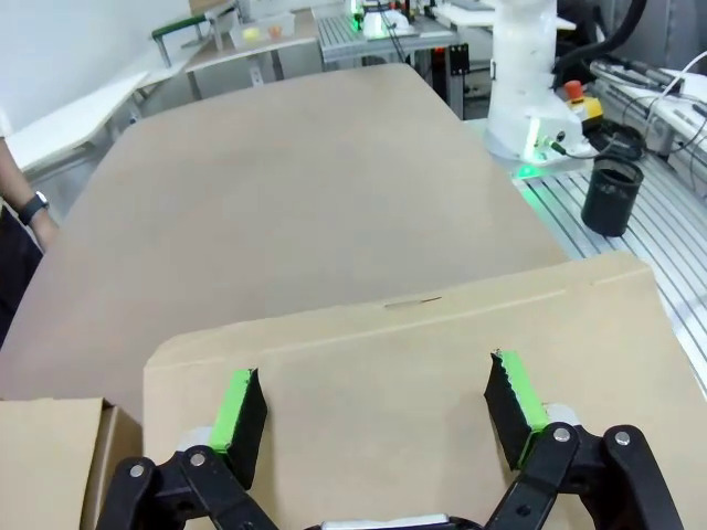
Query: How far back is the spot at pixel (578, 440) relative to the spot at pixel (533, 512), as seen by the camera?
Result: Around 2.1 centimetres, I think.
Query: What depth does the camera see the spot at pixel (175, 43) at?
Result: The depth is 175.2 centimetres.
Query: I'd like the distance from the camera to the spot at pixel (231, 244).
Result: It's about 38.0 centimetres away.
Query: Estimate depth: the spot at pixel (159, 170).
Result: About 52.4 centimetres from the camera.
